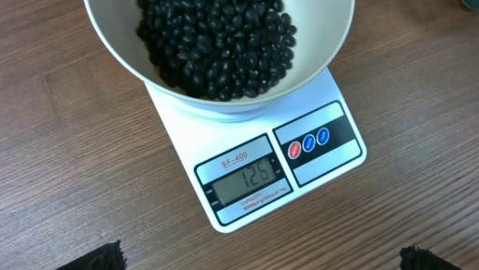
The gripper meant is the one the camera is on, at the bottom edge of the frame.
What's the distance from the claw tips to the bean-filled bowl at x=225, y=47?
18.7 cm in a straight line.
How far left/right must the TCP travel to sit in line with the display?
Something like 1.2 cm left.
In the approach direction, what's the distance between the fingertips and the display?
Still 15.2 cm.
